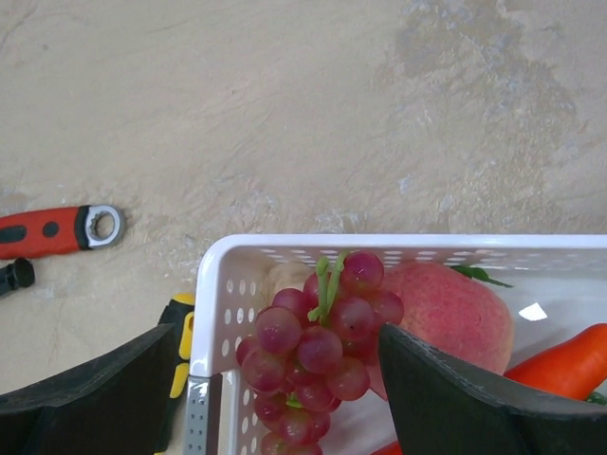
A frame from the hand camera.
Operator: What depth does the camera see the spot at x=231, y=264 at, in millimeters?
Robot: I'd estimate 198 millimeters.
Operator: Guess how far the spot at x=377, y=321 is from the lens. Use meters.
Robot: Estimated at 0.168 meters.
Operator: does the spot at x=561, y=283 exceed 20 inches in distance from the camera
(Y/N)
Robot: N
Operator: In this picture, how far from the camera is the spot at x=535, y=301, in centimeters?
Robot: Approximately 23.6 centimeters.
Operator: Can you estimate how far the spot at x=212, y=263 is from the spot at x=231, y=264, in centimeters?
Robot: Looks like 1.2 centimeters.
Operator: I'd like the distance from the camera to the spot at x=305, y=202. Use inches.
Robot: Its depth is about 10.8 inches.
